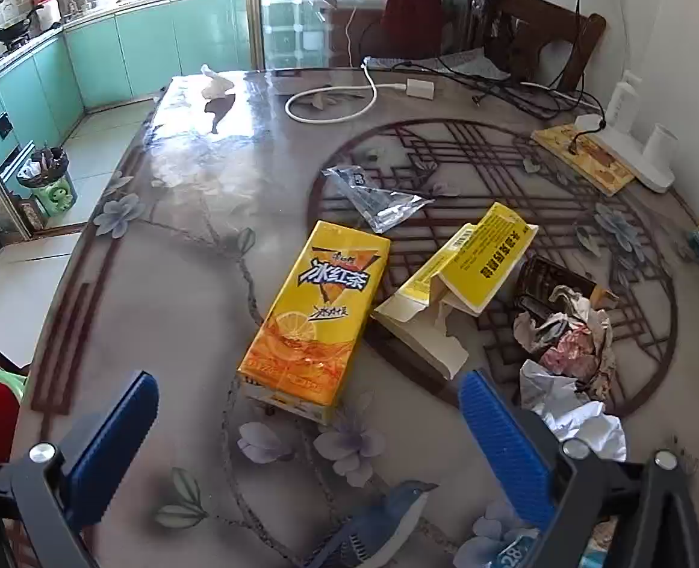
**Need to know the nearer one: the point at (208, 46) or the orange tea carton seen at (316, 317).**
The closer one is the orange tea carton seen at (316, 317).

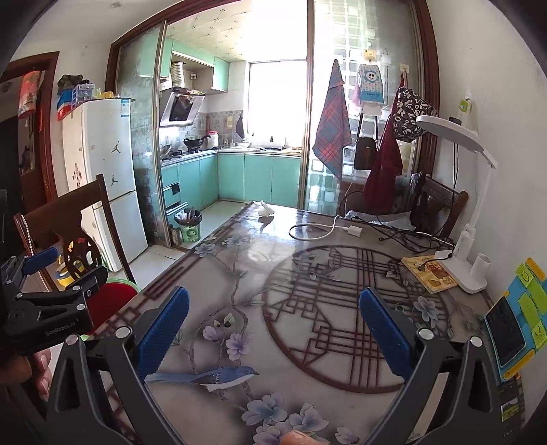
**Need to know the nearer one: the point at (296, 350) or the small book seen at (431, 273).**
The closer one is the point at (296, 350).

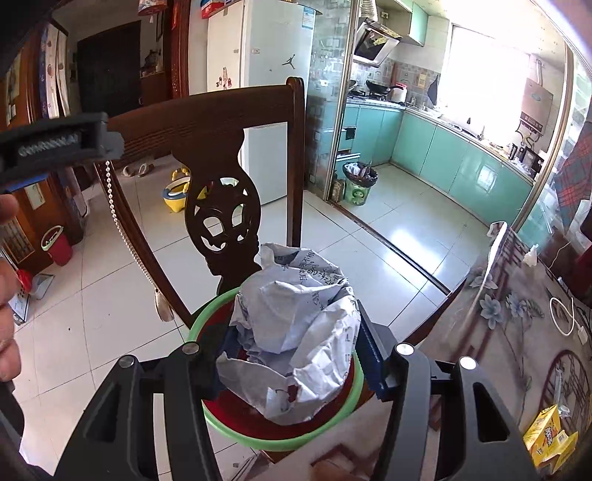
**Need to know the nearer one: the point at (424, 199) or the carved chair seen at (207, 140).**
The closer one is the carved chair seen at (207, 140).

